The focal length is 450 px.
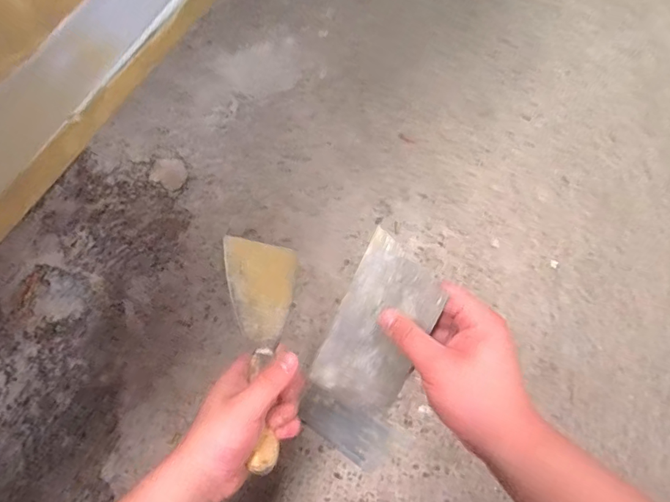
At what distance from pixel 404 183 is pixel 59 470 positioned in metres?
0.627

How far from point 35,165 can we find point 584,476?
1.600 ft

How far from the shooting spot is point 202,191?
66.6 centimetres

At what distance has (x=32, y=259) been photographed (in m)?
0.629

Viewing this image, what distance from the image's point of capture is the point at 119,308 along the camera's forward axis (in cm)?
61.8

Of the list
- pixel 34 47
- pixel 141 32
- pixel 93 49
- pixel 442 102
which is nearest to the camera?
pixel 34 47

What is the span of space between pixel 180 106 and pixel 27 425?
0.515 metres

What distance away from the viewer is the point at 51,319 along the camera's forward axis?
0.607 m

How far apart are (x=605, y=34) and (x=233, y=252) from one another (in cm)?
75.4

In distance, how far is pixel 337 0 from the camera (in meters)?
0.755

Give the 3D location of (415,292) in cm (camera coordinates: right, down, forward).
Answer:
(6.3, 3.3, 36.7)

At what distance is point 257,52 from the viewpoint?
0.731 m

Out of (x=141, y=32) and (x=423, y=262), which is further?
(x=423, y=262)

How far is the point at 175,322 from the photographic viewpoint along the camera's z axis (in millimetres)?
615

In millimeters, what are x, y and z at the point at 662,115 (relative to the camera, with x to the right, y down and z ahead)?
(496, -207, 733)

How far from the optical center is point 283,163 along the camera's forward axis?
2.244ft

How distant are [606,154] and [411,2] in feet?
1.281

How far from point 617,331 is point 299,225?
46.8cm

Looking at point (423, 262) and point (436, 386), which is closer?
point (436, 386)

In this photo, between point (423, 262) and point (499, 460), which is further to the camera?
point (423, 262)

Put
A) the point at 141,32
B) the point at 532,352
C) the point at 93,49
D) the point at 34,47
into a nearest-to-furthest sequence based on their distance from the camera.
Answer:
the point at 34,47 < the point at 93,49 < the point at 141,32 < the point at 532,352

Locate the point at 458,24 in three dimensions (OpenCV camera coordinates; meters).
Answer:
(0.201, -0.376, 0.761)

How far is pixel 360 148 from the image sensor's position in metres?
0.701
